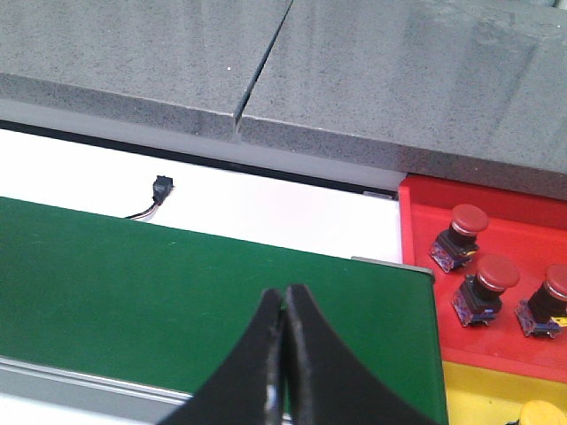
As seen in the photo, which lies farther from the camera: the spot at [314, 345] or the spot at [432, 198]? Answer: spot at [432, 198]
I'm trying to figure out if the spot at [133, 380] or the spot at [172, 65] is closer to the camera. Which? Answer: spot at [133, 380]
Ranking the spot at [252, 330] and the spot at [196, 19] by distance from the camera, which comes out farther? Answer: spot at [196, 19]
